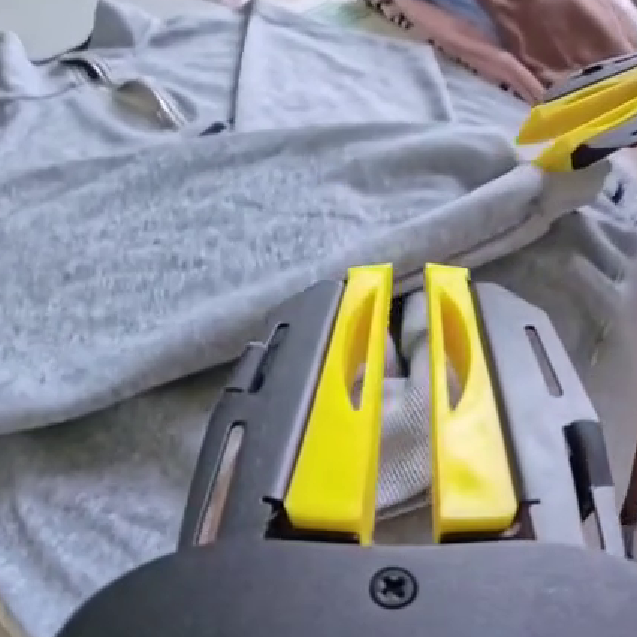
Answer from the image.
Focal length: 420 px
In this image, the depth of the point at (432, 3) is roughly 19.5 inches.
The actual distance between the point at (543, 377) and the point at (350, 592) is close to 2.3 inches.
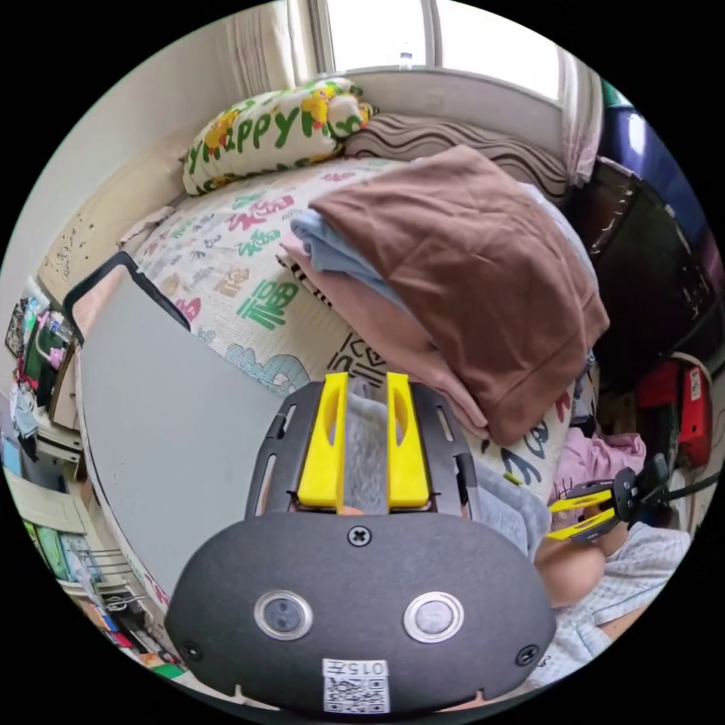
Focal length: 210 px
In this image, the depth of the point at (195, 260) is roughly 16.5 inches.
The actual distance between the point at (324, 278) and the point at (551, 417) is close to 14.8 inches.
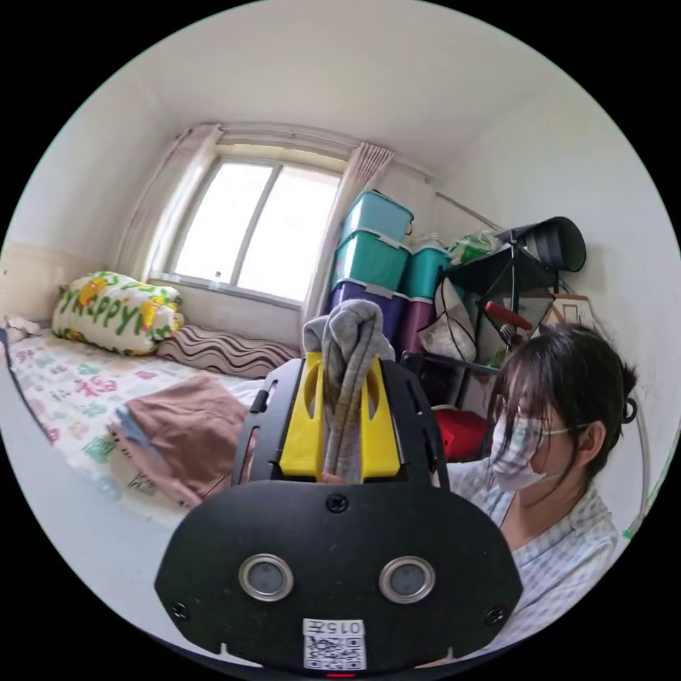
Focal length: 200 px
In this image, the depth of the point at (183, 474) is roughly 11.5 inches.
The actual distance between the point at (183, 474) and the point at (512, 264) is close to 41.7 inches.
